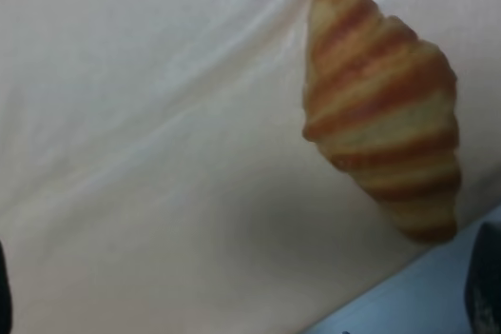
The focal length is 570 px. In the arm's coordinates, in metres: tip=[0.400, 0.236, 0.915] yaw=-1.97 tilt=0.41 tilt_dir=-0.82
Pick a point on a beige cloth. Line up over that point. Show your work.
Beige cloth: at (105, 49)
Going straight down, the gripper lands at: (158, 174)
Offset right in the picture ≈ -0.028 m
Offset up in the picture ≈ 0.071 m
Picture right, in the arm's axes = (cos(yaw), sin(yaw)) = (cos(-1.97), sin(-1.97)) = (-0.389, -0.921)
Picture up, in the arm's axes = (-sin(yaw), cos(yaw)) = (0.921, -0.389)
Move = offset right × picture right + offset up × picture up = -0.028 × (-0.389, -0.921) + 0.071 × (0.921, -0.389) = (0.076, -0.002) m
Target = tip + move = (0.400, 0.236) + (0.076, -0.002) = (0.476, 0.234) m
Length of the move = √(0.076² + (-0.002)²) = 0.076 m
Lined up before the move (within 0.02 m)? 0.076 ≥ 0.02, so no
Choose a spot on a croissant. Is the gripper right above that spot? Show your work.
Croissant: at (379, 87)
Going straight down, the gripper lands at: (158, 174)
Offset right in the picture ≈ 0.107 m
Offset up in the picture ≈ 0.046 m
Picture right, in the arm's axes = (cos(yaw), sin(yaw)) = (cos(-1.97), sin(-1.97)) = (-0.389, -0.921)
Picture up, in the arm's axes = (-sin(yaw), cos(yaw)) = (0.921, -0.389)
Move = offset right × picture right + offset up × picture up = 0.107 × (-0.389, -0.921) + 0.046 × (0.921, -0.389) = (0.001, -0.116) m
Target = tip + move = (0.400, 0.236) + (0.001, -0.116) = (0.401, 0.120) m
Length of the move = √(0.001² + (-0.116)²) = 0.116 m
Lined up (within 0.02 m)? 0.116 ≥ 0.02, so no
